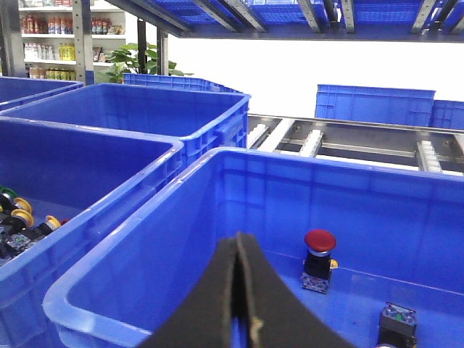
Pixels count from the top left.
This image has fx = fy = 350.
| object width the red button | 3.6cm |
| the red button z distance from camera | 42.0cm |
